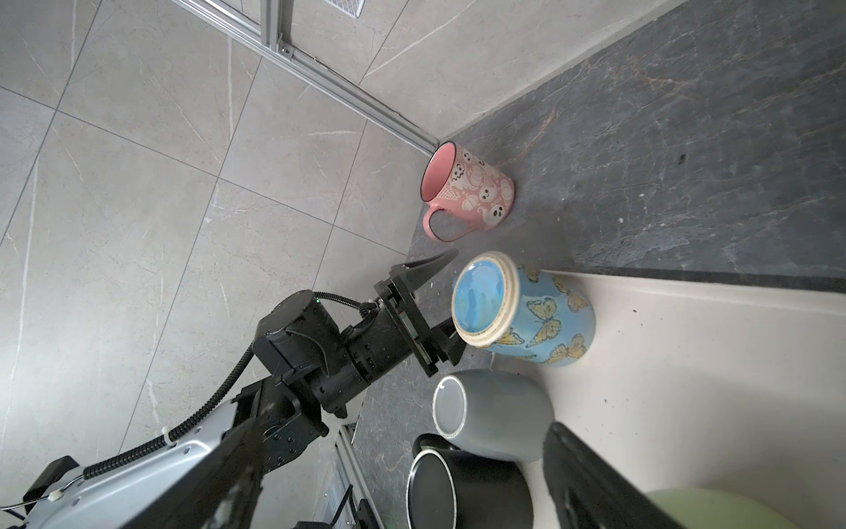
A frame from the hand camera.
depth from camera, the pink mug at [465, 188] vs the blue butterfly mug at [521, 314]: farther
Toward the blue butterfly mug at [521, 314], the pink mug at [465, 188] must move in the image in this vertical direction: down.
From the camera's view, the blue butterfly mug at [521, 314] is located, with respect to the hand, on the right.
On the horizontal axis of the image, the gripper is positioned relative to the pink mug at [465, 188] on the left.
